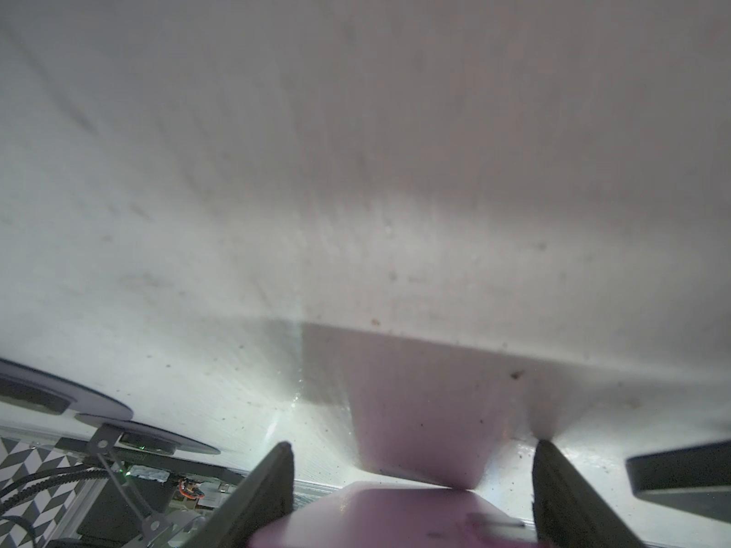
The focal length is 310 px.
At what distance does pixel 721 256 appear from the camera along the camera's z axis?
31 millimetres

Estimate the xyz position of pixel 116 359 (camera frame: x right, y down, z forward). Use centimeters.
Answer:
(-7.5, 2.5, 10.4)

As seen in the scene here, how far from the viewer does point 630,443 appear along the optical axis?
0.232ft

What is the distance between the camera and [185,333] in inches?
3.03

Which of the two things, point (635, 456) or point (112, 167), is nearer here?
point (112, 167)

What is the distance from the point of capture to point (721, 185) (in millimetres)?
27

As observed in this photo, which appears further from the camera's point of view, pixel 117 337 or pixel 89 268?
pixel 117 337

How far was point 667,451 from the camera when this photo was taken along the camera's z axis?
69 mm

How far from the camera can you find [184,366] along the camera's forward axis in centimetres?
9.8

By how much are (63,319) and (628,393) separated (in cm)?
13.0

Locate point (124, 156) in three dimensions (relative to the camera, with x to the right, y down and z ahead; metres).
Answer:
(-0.029, -0.014, 0.044)

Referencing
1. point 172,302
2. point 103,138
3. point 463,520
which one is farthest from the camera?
point 463,520

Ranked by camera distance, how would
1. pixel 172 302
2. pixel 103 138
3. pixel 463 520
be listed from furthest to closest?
pixel 463 520 > pixel 172 302 > pixel 103 138

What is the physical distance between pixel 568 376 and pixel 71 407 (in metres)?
0.229

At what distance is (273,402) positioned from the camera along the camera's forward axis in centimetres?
10.9

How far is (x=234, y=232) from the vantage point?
0.046m

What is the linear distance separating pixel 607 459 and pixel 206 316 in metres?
0.116

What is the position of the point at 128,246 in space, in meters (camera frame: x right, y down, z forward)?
(-0.036, -0.004, 0.054)

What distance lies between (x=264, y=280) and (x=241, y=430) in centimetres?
13.4

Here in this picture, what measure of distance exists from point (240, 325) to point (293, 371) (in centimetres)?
2.3

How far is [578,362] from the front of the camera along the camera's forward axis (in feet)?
0.165
